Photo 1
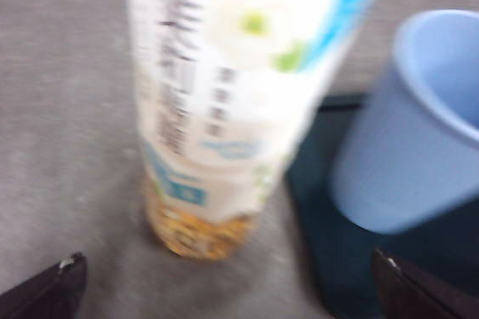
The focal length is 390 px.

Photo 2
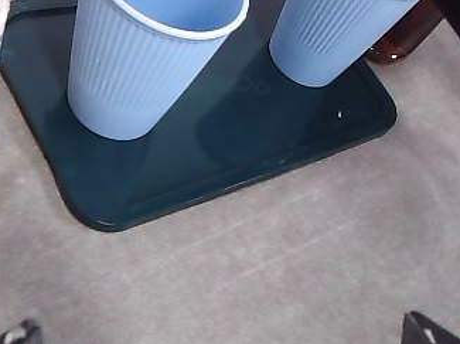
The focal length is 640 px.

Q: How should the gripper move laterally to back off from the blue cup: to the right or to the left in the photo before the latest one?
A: left
